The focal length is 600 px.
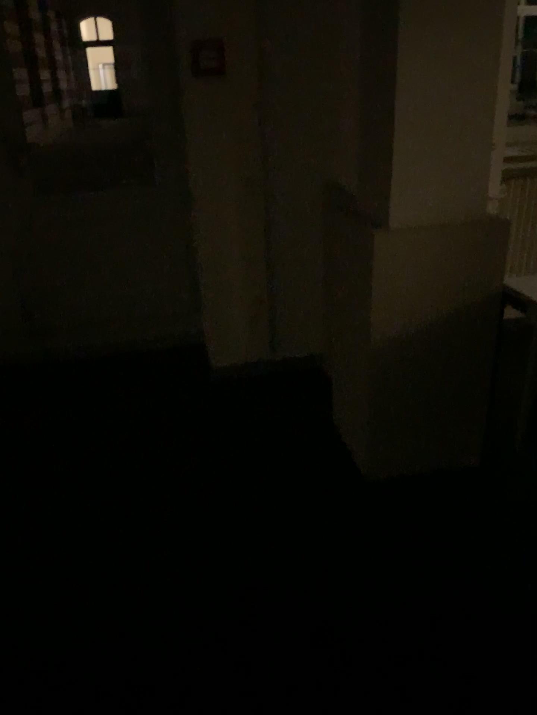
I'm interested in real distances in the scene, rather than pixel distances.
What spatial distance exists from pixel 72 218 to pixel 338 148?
1.43 metres

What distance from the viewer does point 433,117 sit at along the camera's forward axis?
1.85 metres

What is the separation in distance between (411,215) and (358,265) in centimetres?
28

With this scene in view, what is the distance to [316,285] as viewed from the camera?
9.92 feet

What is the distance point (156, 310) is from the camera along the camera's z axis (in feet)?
11.3

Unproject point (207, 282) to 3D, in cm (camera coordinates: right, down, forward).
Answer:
(-30, -34, 298)

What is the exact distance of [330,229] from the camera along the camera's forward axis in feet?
9.47

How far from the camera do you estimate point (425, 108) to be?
1836 millimetres

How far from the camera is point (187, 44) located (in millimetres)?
2486

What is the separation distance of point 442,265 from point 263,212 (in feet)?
3.58

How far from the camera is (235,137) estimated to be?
262cm

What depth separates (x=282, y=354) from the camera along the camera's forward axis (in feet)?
10.5

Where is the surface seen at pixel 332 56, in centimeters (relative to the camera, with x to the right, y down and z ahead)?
(28, -128, 260)

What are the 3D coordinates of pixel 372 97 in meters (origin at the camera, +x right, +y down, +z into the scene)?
(0.35, -0.84, 2.00)

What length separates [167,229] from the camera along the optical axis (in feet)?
10.7

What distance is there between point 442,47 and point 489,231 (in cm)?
60
